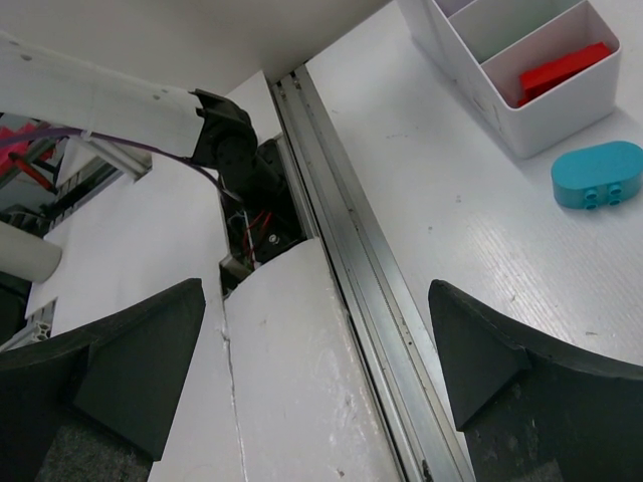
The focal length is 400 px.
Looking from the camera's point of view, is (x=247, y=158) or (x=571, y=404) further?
(x=247, y=158)

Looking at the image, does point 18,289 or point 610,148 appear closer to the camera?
point 610,148

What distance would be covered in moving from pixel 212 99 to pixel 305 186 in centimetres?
15.6

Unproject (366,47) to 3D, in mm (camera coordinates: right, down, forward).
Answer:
(54, -285, 587)

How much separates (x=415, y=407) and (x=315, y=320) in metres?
0.127

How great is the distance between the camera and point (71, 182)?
0.922 meters

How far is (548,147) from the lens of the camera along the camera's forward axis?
1.195 feet

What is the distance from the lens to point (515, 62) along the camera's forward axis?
336 mm

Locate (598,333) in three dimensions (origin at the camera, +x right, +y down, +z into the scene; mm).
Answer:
(194, 69, 282)

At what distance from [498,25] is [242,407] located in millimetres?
446

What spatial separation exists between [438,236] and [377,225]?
71mm

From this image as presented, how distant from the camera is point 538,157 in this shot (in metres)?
0.368

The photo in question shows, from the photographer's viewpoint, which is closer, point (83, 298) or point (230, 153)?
point (230, 153)

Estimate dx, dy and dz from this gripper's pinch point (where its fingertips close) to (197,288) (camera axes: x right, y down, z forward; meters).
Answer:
(-0.043, -0.001, -0.005)

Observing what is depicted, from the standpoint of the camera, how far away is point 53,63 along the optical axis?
1.024ft

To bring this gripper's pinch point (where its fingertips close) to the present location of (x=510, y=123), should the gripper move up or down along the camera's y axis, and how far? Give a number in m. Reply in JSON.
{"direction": "up", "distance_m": 0.118}

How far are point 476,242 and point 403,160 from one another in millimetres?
138

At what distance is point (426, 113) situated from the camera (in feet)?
1.525

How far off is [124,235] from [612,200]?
689mm

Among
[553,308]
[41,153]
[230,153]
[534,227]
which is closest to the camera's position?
[553,308]

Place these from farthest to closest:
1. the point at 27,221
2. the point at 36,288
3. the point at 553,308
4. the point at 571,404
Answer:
1. the point at 27,221
2. the point at 36,288
3. the point at 553,308
4. the point at 571,404

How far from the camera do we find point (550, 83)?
32.5 centimetres

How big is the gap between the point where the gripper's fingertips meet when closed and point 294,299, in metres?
0.283

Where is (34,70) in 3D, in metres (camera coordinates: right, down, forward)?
(-0.230, -0.131, 0.304)

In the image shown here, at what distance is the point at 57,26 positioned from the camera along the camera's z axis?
1.885ft

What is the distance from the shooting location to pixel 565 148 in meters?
0.359

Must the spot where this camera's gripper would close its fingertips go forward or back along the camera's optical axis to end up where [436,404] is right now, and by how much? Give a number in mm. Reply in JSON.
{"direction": "forward", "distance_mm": 169}
